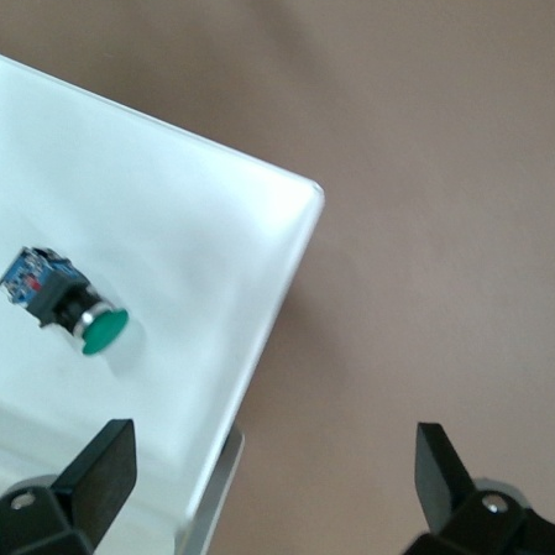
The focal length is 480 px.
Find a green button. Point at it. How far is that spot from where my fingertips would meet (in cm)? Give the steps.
Where the fingertips would meet: at (280, 434), depth ≈ 16.4 cm
Green button: at (106, 326), depth ≈ 31.3 cm
Ahead = object depth − fingertip depth = 31.3 − 16.4 = 14.9 cm
Right of the fingertips ≈ -12.4 cm
Down from the fingertips ≈ -1.6 cm
Total distance = √(ahead² + right² + down²) = √(14.9² + (-12.4)² + (-1.6)²) = 19.5 cm
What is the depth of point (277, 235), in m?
0.339
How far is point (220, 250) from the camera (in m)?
0.340
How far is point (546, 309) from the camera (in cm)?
40.4
